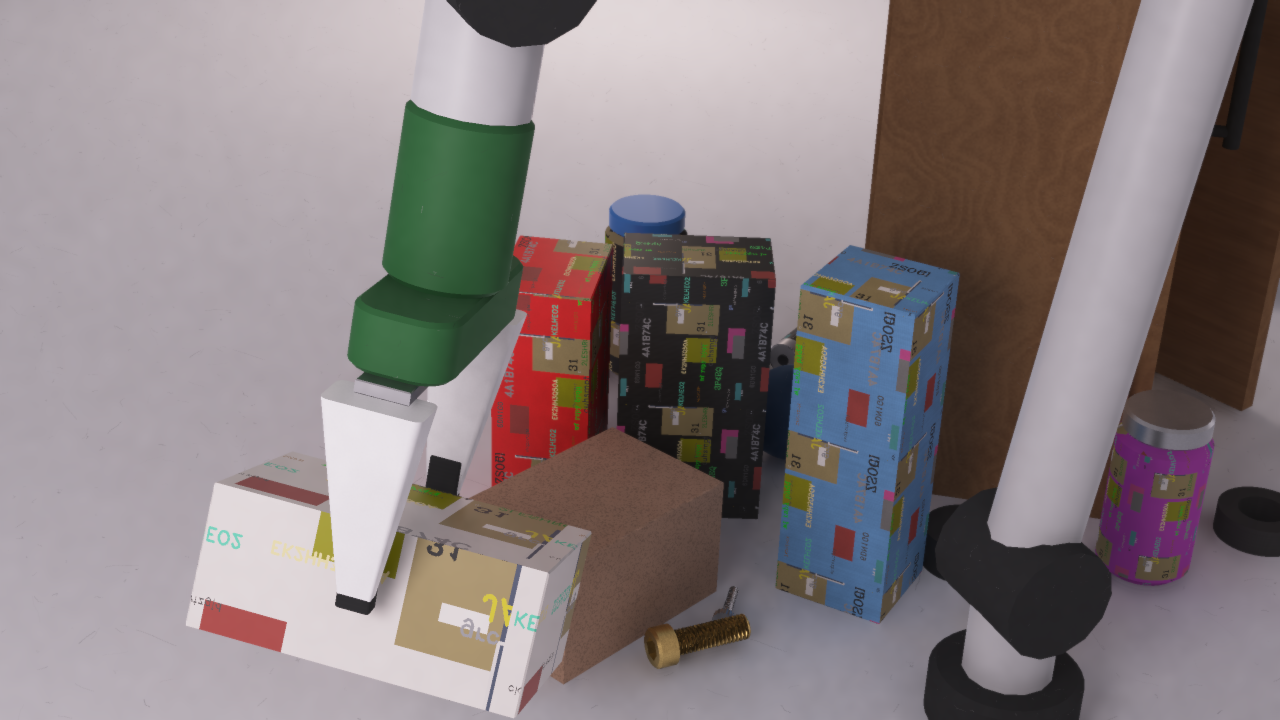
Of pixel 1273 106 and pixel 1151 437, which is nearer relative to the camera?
pixel 1151 437

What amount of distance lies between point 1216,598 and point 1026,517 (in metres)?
0.26

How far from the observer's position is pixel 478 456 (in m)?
1.32

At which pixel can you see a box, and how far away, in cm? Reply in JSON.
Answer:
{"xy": [699, 354], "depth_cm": 120.3}

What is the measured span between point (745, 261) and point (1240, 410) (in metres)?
0.45

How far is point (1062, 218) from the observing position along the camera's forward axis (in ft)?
3.90

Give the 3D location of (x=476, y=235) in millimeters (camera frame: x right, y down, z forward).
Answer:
(-68, -52, 782)

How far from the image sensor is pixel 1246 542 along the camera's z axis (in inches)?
48.95

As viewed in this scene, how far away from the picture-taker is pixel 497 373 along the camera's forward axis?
886 millimetres

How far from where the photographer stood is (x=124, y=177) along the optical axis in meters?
1.74

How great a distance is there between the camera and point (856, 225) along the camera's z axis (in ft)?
5.59

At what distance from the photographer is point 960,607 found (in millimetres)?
1179

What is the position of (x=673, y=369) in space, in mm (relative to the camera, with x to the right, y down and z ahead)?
(21, 6, 1208)

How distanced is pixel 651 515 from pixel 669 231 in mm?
321

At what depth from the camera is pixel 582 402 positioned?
120.5 cm

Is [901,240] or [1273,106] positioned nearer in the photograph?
[901,240]

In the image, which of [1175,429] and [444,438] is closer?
[444,438]

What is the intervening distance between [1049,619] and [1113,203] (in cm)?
23.0
